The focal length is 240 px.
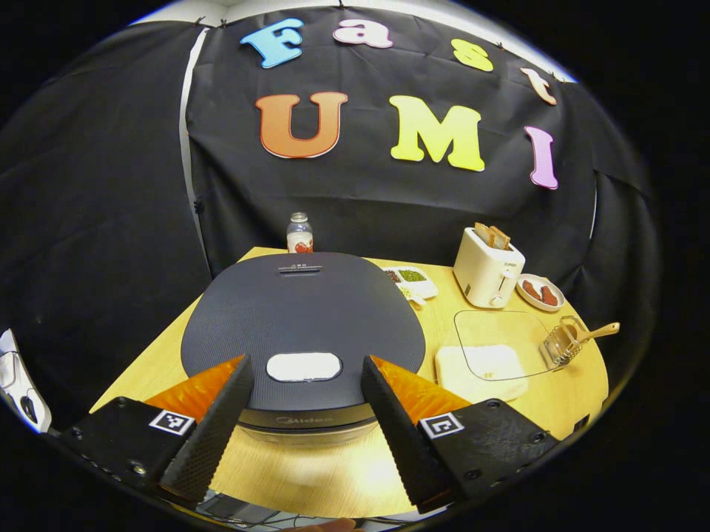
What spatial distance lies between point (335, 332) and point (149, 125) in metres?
0.905

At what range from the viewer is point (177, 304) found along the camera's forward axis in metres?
0.729

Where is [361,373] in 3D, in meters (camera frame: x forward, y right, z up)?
(0.146, 0.007, -0.083)

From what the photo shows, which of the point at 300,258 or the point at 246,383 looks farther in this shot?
the point at 300,258

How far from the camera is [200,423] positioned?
0.188ft

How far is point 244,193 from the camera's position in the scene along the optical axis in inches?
28.14

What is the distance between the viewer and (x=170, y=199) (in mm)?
616

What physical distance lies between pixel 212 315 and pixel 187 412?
0.426ft

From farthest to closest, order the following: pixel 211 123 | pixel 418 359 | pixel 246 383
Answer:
pixel 211 123, pixel 418 359, pixel 246 383

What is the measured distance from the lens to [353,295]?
8.87 inches

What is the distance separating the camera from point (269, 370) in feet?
0.452

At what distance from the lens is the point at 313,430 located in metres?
0.131

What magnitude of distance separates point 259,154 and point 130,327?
84.1 centimetres

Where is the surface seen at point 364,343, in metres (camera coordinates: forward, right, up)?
(0.172, 0.008, -0.067)

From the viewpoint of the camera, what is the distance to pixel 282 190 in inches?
28.25

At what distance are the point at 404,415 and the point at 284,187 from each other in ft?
2.537

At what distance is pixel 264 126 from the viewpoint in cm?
61.8

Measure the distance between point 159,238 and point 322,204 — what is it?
596 mm

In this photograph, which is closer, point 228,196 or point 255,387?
point 255,387

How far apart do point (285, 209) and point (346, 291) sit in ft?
1.996

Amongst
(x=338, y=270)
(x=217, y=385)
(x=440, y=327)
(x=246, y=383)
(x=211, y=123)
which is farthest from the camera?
(x=211, y=123)

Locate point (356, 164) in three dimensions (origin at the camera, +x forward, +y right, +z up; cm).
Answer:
(68.9, 1.4, 36.5)

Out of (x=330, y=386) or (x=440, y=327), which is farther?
(x=440, y=327)
